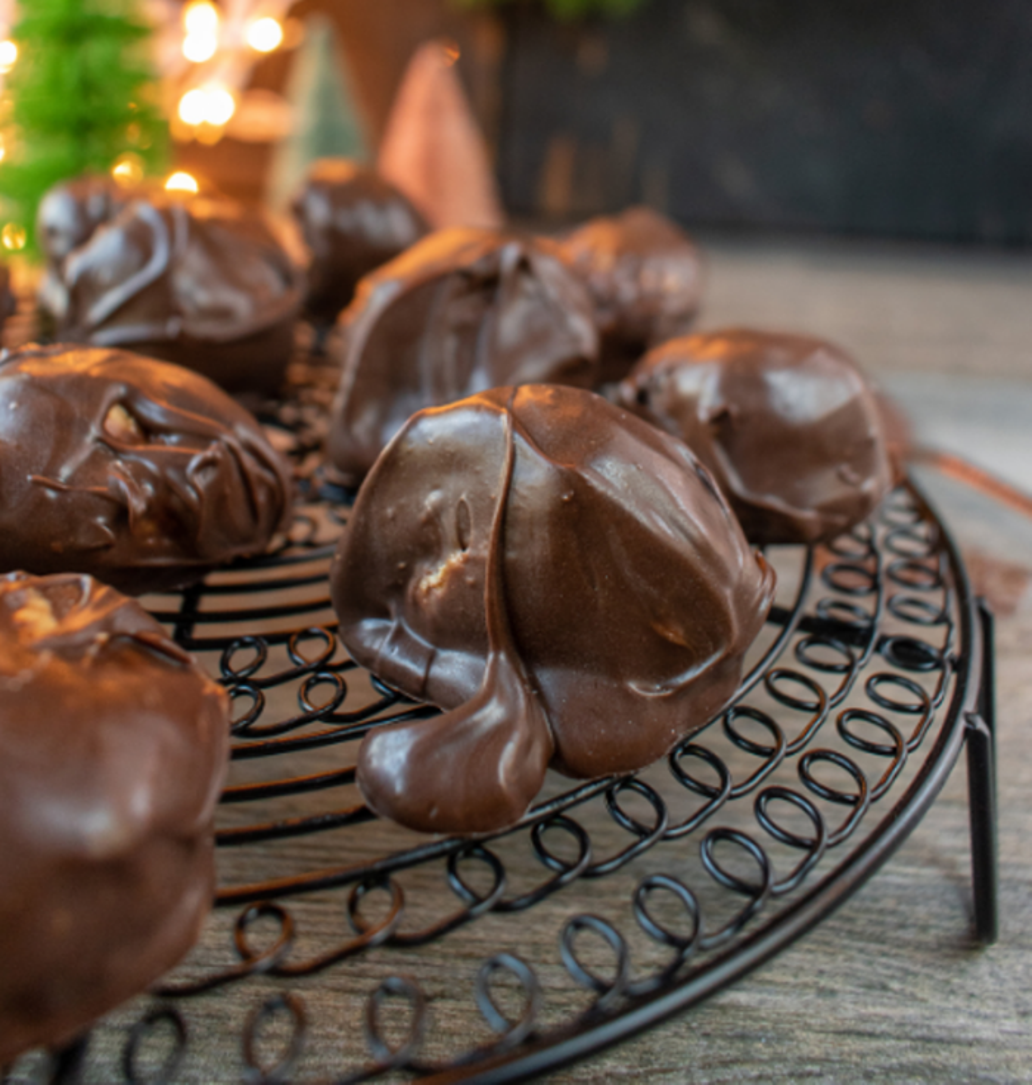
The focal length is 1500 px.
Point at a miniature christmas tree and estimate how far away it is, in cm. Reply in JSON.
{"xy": [316, 112], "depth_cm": 39.0}
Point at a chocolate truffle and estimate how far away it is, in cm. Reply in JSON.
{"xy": [538, 602], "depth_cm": 13.8}
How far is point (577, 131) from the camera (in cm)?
46.9
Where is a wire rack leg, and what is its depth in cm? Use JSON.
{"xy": [984, 795], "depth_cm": 14.4}
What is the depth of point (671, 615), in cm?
13.8
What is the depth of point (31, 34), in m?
0.30
